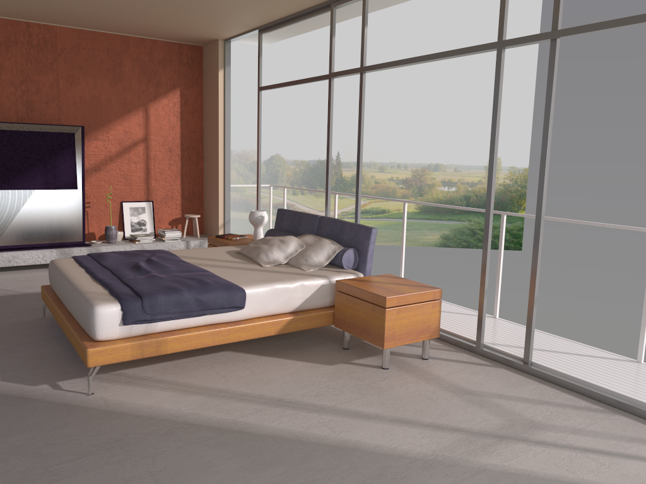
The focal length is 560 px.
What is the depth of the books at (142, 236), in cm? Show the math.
Opposite edges: (129, 235), (154, 235)
Physical size ≈ 35.9 cm
Apparent size = 154 - 129 = 25 px
Depth = focal length · physical size / apparent size = 560 · 35.9 / 25 = 804.2 cm
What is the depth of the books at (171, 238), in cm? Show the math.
Opposite edges: (160, 237), (181, 238)
Physical size ≈ 30.6 cm
Apparent size = √((181 - 160)² + (238 - 237)²) = 21 px
Depth = focal length · physical size / apparent size = 560 · 30.6 / 21 = 816.0 cm
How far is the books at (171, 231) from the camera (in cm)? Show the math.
Opposite edges: (157, 231), (181, 231)
Physical size ≈ 35.1 cm
Apparent size = 181 - 157 = 24 px
Depth = focal length · physical size / apparent size = 560 · 35.1 / 24 = 819.0 cm
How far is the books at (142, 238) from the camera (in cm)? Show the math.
Opposite edges: (129, 238), (154, 238)
Physical size ≈ 34.8 cm
Apparent size = 154 - 129 = 25 px
Depth = focal length · physical size / apparent size = 560 · 34.8 / 25 = 779.5 cm
